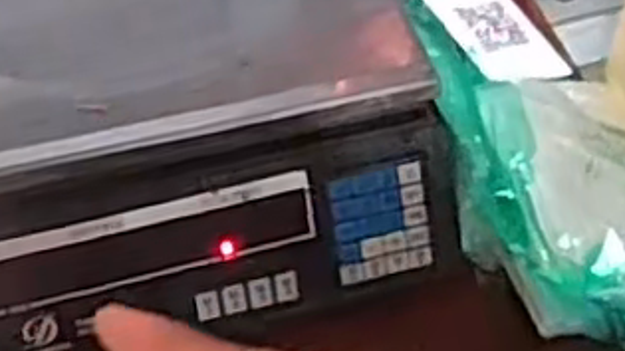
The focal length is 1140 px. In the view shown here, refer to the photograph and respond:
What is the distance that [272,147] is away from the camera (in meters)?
0.658

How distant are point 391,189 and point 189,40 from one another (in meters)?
0.149

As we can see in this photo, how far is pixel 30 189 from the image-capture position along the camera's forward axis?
24.41 inches

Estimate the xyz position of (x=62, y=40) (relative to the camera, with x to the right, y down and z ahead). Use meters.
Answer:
(-0.144, -0.078, 0.647)

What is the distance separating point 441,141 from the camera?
0.698 meters

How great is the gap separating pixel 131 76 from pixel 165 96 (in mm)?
23

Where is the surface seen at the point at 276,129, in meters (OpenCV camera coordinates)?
(-0.021, -0.026, 0.657)

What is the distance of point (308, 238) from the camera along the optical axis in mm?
676

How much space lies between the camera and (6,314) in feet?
2.049

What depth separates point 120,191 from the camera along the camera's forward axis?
0.631m

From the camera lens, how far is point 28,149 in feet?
2.031

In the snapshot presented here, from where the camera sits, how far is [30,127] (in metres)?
0.623

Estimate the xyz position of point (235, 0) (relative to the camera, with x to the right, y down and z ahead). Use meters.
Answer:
(-0.046, -0.102, 0.668)

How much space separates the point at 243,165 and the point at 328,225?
6.2cm

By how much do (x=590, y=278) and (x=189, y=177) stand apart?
23.5cm

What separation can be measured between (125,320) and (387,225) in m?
0.370

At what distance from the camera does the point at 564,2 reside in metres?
1.050

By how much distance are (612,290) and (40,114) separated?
337 millimetres
